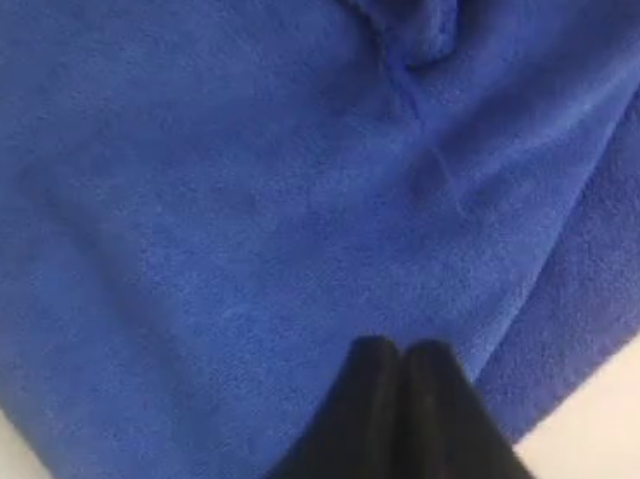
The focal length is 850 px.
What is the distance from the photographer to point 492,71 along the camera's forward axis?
0.233 m

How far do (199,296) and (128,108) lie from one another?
0.059 metres

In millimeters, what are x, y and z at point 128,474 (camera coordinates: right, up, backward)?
(-54, -67, -257)

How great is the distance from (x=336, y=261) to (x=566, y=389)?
7.7 centimetres

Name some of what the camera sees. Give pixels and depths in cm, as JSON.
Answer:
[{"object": "blue towel", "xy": [281, 111], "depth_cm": 24.7}]

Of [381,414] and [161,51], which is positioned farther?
[161,51]

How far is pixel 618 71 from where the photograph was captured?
22.7 cm

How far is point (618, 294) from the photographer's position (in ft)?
0.780

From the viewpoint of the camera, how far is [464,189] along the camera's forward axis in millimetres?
231

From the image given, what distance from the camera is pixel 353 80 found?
238 mm

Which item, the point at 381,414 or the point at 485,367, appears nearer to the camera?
the point at 381,414

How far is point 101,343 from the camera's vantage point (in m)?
0.259

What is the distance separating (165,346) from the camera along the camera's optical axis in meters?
0.257

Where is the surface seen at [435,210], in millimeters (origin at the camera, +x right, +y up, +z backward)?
(32, 8, -234)

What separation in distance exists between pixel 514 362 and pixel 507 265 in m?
0.032

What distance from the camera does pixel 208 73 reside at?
9.84 inches
